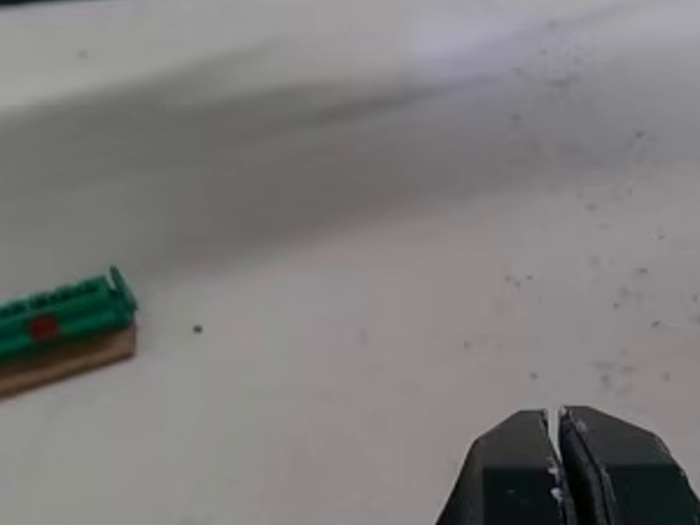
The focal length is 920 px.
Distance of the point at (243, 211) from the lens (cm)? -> About 29.5cm.
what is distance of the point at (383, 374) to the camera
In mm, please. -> 238mm or so.
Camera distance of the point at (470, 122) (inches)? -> 12.1in, roughly.
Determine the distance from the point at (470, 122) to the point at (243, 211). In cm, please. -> roughly 7.9cm
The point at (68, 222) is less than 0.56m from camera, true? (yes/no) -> yes
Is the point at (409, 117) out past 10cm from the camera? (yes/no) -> yes
